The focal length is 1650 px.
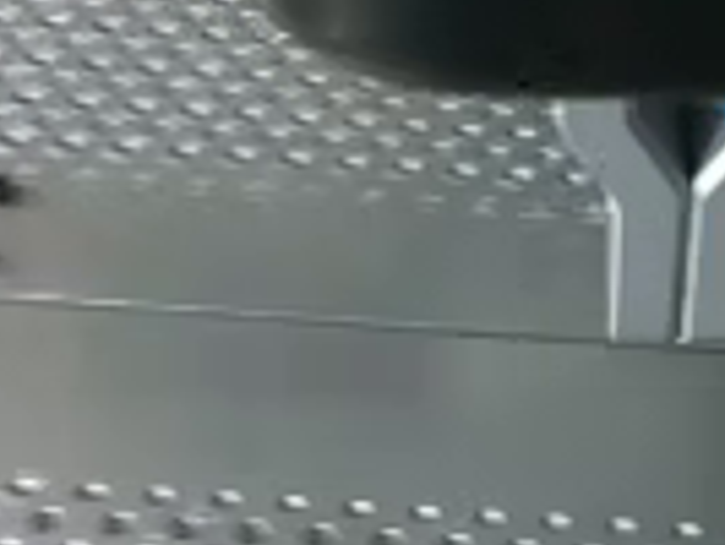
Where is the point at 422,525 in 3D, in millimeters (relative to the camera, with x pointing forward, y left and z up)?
(501, -18, -76)

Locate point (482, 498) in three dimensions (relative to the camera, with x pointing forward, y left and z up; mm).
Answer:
(507, -37, -69)

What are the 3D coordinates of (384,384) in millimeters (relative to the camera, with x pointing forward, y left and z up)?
(534, -7, -36)

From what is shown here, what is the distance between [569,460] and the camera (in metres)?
0.514

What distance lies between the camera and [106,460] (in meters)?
0.520

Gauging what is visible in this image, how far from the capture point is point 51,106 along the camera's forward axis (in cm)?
61.5

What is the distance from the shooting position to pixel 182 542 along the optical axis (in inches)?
19.78

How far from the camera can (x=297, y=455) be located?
20.42 inches

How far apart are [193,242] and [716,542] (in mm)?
203

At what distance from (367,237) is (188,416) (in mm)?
91

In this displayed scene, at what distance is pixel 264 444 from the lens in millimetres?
522

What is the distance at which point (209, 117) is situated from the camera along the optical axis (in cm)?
60.9

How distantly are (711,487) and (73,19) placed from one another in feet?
0.998

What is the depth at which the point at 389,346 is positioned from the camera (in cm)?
54.3

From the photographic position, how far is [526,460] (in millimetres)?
515
